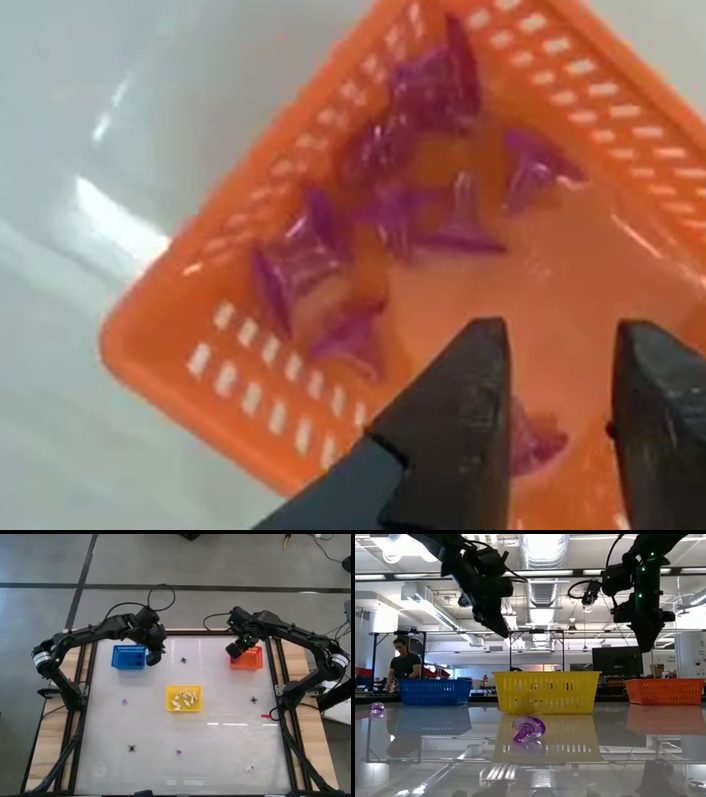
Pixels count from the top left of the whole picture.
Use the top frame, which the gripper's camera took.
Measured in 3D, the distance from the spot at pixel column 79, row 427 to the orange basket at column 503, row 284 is 0.116 metres.
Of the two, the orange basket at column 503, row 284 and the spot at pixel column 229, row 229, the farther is the orange basket at column 503, row 284.
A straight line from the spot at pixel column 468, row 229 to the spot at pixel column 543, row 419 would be 0.058 metres long.
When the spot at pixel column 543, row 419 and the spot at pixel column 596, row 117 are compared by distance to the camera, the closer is the spot at pixel column 596, row 117.
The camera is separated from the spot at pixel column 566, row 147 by 0.225 metres.
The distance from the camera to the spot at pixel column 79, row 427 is 0.245 metres.
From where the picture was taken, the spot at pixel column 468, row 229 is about 0.232 metres away.
